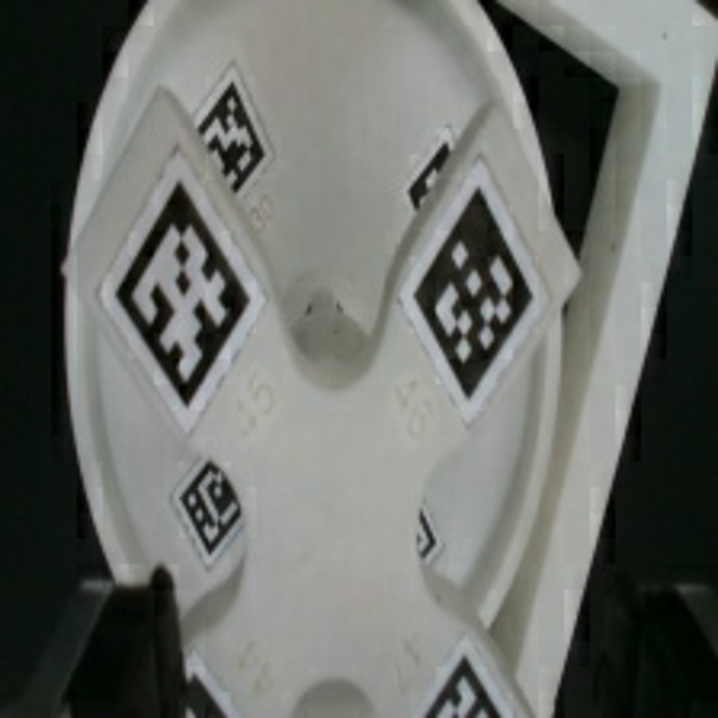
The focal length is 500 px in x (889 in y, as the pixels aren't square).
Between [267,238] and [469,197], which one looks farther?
[267,238]

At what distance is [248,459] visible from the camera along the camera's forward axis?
0.112 metres

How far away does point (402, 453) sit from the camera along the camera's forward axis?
0.375 feet

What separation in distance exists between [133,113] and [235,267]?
11.6 cm

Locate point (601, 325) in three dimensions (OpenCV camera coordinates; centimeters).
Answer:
(9.9, -0.7, 21.2)

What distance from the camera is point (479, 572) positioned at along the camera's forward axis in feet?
0.780

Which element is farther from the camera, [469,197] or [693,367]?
[693,367]

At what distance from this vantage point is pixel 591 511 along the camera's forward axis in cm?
22.0

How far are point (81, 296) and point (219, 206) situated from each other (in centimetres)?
3.0

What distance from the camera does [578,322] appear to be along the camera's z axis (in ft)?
0.733

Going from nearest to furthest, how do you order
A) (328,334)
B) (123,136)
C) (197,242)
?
(197,242) < (328,334) < (123,136)

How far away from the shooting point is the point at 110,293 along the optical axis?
0.346ft

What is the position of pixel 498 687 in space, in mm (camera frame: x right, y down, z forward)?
(33, 47, 126)

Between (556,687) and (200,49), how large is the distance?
0.218 metres

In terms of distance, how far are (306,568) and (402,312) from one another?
40 mm

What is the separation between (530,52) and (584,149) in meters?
0.035

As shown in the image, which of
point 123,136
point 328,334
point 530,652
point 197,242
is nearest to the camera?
point 197,242

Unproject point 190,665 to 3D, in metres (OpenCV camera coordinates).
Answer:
(-0.040, 0.041, 0.118)

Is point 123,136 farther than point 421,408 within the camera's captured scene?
Yes

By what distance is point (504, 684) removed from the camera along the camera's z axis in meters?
0.126

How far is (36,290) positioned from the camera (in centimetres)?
21.0

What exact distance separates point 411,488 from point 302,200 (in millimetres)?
117

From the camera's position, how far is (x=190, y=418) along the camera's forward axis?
0.110 meters
